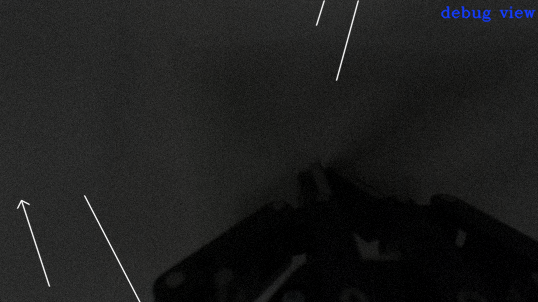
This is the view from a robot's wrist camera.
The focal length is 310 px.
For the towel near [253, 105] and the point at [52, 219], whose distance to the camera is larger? The point at [52, 219] is further.
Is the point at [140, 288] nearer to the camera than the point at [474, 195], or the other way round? That would be the point at [474, 195].
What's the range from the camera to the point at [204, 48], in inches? Approximately 6.6 inches.
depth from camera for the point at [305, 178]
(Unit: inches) That's 6.4 inches.
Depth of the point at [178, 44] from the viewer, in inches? About 6.9 inches from the camera.
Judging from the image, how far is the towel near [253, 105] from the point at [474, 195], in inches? I get 4.8 inches.
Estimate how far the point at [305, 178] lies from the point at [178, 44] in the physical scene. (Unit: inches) Around 4.1 inches, point to point.
